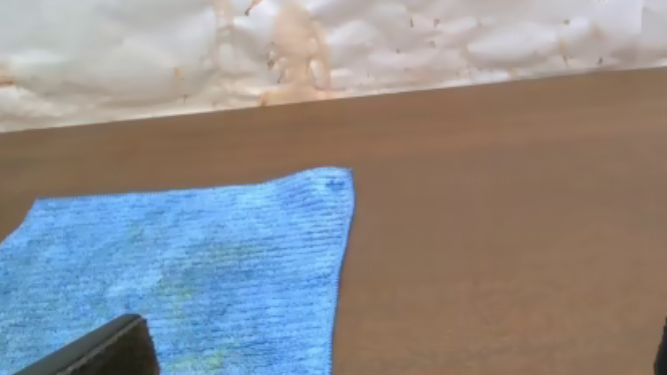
Operator: What's the range from the camera to the spot seen at (x=163, y=295)? In centimeters, please.
Robot: Approximately 37.3 centimetres.
Operator: Depth to the point at (x=585, y=248), please. In centimeters, please.
Robot: Approximately 34.0 centimetres.
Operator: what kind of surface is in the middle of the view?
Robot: It's a plain, flat brown surface that looks like wood.
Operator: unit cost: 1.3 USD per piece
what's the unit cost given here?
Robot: The unit cost is 1.3 USD per piece.
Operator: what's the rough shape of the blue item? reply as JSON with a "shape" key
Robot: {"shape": "rectangular"}
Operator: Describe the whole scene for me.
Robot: A blue ribbed cloth with some faint yellowish-green stains lies flat on a brown surface, running off the left and bottom of the frame. Along the top is a crinkled whitish sheet with brown stains and specks. Dark gripper parts show at the lower left and right edge.
